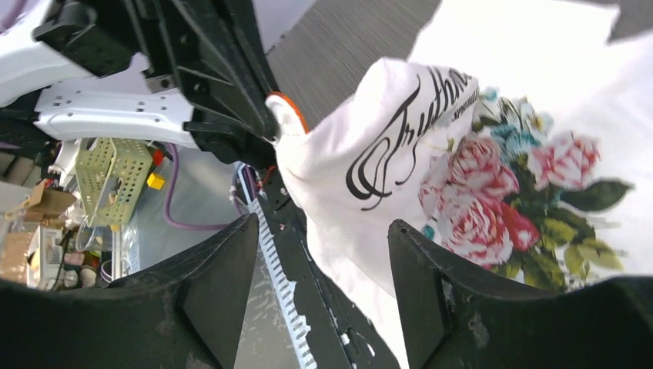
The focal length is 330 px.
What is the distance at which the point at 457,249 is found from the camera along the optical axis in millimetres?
324

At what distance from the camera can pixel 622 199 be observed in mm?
260

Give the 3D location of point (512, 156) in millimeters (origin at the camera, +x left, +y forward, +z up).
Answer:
(-177, 318, 28)

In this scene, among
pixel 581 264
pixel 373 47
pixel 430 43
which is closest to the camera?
pixel 581 264

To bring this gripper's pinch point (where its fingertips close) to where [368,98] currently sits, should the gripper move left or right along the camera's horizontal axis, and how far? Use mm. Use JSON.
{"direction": "right", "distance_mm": 24}

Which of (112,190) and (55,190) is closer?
(112,190)

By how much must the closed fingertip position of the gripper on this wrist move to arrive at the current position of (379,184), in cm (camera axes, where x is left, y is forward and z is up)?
(-3.3, 4.5, 1.7)

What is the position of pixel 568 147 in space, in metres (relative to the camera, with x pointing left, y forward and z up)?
(-0.212, 0.291, 0.034)

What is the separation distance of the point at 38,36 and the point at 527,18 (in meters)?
0.467

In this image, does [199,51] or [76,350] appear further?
[199,51]

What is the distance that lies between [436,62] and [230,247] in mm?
384

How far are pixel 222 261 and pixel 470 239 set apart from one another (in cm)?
27.9

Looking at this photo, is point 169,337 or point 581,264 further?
point 581,264

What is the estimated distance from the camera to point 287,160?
0.545ft

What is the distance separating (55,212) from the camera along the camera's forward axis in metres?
2.967

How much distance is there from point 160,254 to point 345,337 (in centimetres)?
47.5

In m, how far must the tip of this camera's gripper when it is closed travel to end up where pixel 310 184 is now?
0.029

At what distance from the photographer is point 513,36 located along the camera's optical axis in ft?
1.177

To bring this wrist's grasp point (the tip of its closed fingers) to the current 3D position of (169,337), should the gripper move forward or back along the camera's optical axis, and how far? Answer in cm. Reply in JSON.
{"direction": "back", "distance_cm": 8.3}

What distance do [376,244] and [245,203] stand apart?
382 mm

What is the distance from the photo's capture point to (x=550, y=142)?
0.986 ft

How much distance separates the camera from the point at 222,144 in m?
0.438

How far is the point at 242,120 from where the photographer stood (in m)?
0.194

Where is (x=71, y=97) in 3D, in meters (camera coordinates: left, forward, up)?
(0.336, 0.430, 0.115)

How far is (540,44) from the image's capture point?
0.338 m

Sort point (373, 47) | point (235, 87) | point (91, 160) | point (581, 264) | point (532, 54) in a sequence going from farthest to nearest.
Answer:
point (91, 160) > point (373, 47) > point (532, 54) > point (581, 264) > point (235, 87)

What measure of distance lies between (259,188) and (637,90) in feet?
1.511
